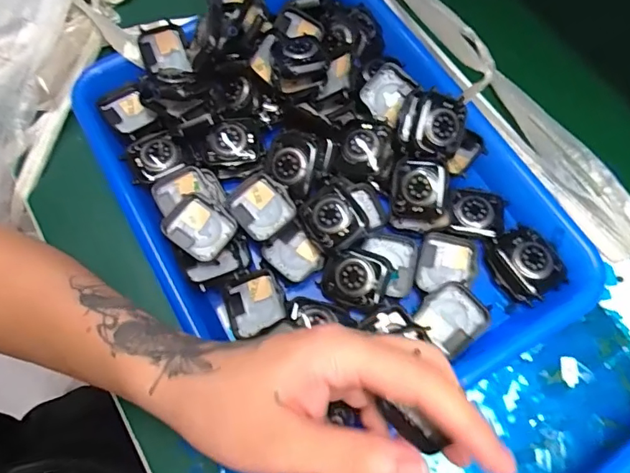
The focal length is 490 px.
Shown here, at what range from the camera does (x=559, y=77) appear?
1048mm

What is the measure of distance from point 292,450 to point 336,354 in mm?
40

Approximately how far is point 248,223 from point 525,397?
0.692 feet

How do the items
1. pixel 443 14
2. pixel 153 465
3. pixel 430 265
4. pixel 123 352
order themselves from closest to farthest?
pixel 123 352, pixel 153 465, pixel 430 265, pixel 443 14

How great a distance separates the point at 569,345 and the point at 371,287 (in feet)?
0.440

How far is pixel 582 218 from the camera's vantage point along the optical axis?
34.2 centimetres

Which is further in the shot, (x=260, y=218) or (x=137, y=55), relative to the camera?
(x=137, y=55)

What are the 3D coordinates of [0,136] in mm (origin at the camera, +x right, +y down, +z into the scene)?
(-239, -76, 369)

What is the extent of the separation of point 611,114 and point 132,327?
3.704 feet

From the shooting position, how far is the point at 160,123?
35.4 cm

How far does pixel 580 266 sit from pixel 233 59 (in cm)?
27.8

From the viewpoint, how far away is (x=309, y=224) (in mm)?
324

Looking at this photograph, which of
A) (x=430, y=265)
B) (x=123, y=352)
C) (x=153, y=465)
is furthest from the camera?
(x=430, y=265)

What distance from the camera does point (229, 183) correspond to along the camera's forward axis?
35.3 centimetres

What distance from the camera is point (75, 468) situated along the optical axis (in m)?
0.380

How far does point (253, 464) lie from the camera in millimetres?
193

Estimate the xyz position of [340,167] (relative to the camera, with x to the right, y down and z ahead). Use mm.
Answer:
(18, -48, 340)

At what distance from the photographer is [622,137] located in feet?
3.399

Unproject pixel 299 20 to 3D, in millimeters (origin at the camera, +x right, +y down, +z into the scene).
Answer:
(-11, -162, 363)

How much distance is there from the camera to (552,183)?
0.355 meters

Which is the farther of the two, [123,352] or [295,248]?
[295,248]

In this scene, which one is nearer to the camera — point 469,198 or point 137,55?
point 469,198

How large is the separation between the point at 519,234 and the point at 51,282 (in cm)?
28.9
